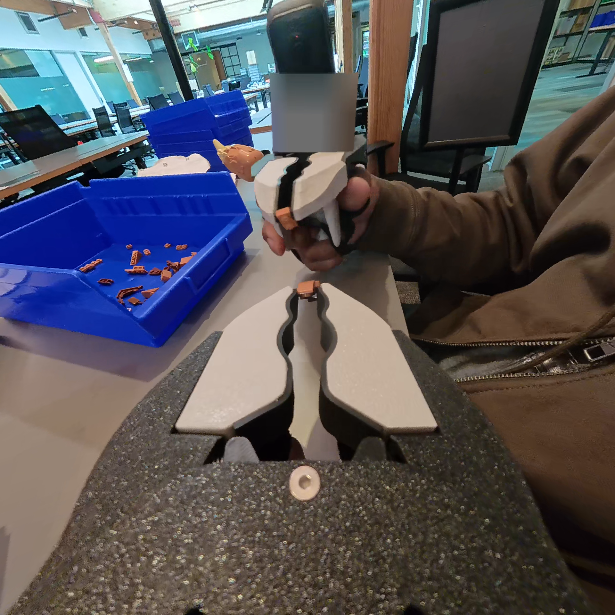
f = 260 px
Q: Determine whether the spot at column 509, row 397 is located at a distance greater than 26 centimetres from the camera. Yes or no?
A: no
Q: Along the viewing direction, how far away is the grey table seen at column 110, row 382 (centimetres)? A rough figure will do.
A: approx. 23 centimetres
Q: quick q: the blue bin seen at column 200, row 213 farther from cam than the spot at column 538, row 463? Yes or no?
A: yes
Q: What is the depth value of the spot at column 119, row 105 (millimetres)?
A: approx. 4580 millimetres
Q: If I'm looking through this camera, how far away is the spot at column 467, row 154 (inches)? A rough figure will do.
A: approx. 48 inches
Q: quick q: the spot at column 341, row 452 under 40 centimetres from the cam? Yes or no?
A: yes
